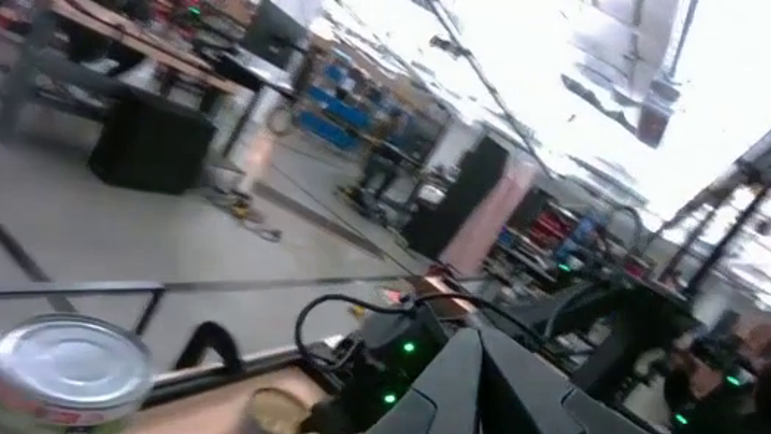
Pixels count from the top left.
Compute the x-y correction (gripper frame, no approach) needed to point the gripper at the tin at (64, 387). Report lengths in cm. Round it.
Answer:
23 left, 10 down
